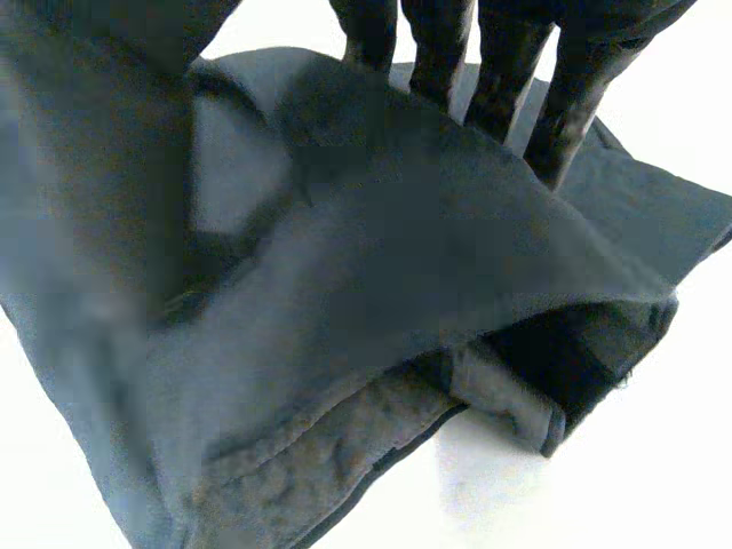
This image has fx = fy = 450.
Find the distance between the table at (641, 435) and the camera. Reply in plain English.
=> Approximately 17.1 centimeters.
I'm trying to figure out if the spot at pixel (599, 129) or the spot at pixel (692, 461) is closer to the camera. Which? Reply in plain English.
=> That's the spot at pixel (692, 461).
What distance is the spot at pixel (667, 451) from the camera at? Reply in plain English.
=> About 16.6 centimeters from the camera.
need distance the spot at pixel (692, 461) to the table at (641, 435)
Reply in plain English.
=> Somewhere around 1.7 centimeters.
